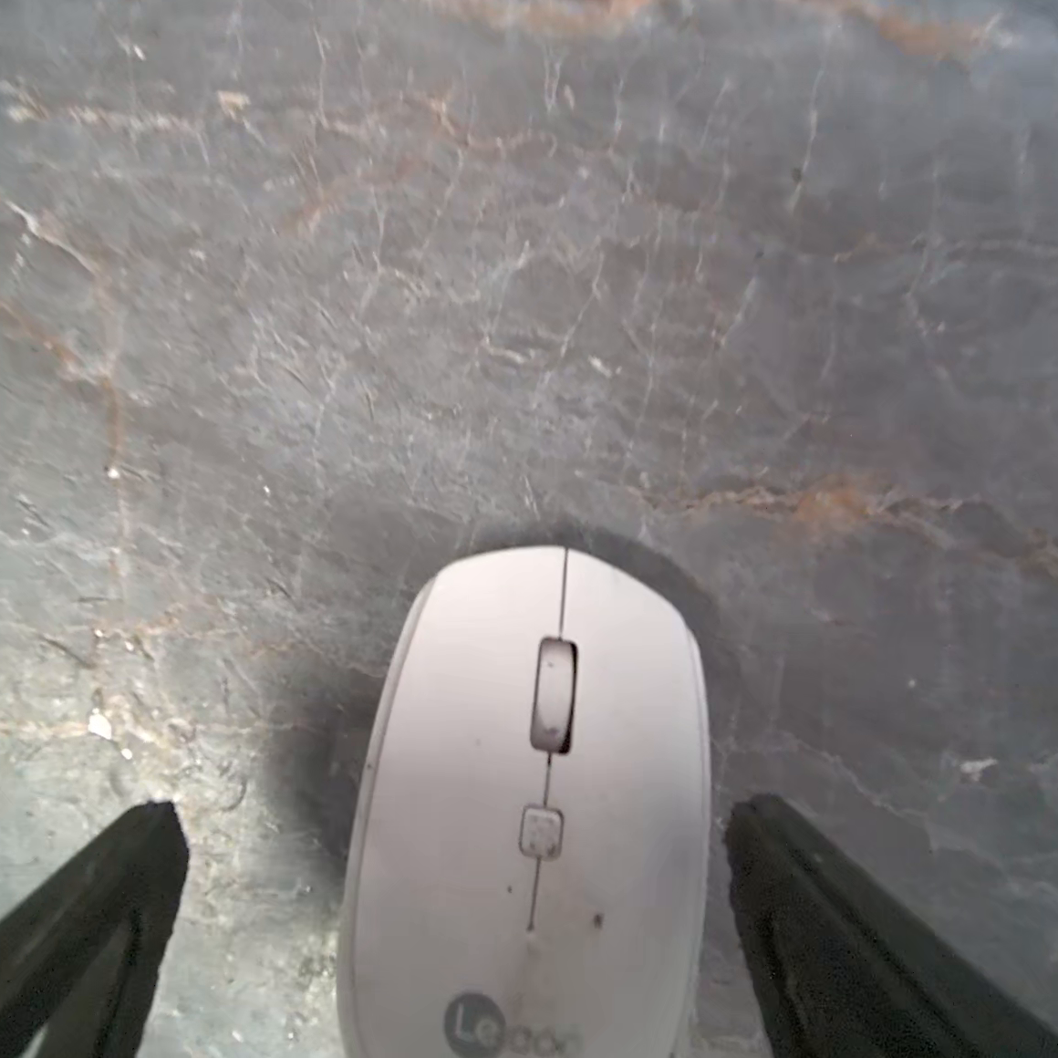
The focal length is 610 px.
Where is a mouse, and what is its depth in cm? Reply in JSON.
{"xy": [532, 822], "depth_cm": 9.5}
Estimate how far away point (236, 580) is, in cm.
12.8
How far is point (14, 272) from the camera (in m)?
0.14
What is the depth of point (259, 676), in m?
0.13
